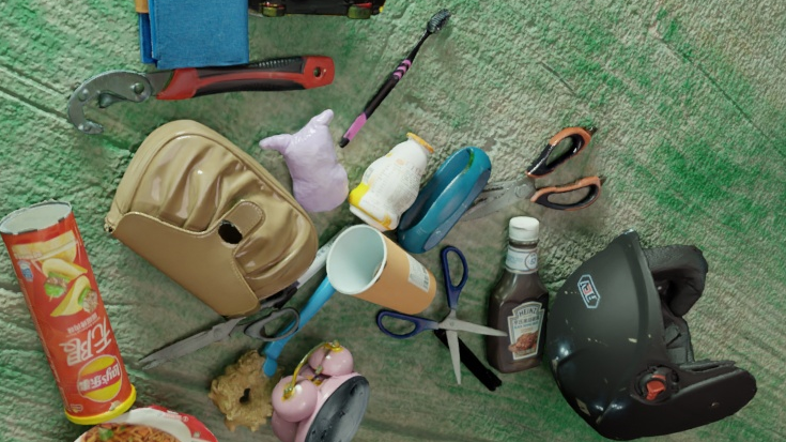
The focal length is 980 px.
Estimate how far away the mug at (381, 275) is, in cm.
109.4
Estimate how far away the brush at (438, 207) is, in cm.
110.4
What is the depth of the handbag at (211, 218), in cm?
97.7
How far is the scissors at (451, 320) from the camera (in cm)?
118.0
